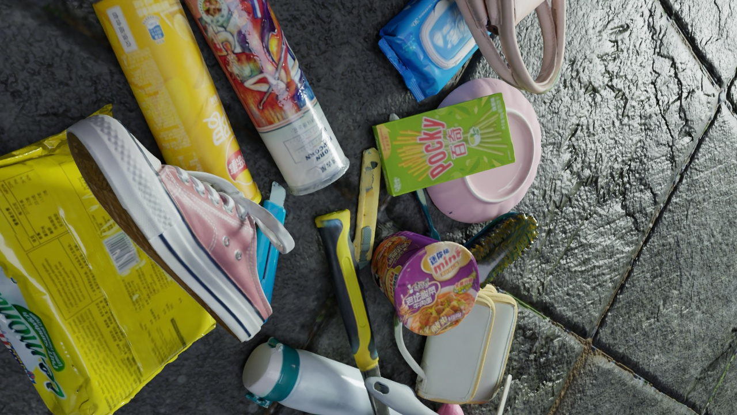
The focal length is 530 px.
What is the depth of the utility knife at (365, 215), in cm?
63.0
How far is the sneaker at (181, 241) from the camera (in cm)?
43.1
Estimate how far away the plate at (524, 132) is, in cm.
68.4
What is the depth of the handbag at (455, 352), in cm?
71.6
